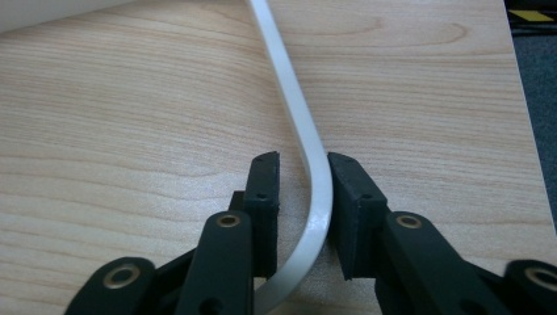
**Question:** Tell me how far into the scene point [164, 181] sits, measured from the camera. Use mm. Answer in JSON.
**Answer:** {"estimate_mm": 119}

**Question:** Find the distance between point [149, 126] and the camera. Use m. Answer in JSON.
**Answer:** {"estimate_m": 0.130}

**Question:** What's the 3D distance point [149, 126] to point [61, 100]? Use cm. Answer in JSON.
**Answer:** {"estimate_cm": 5.0}

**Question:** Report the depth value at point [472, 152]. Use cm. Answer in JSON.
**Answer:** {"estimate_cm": 11.9}

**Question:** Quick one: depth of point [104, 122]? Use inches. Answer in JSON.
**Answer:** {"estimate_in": 5.2}

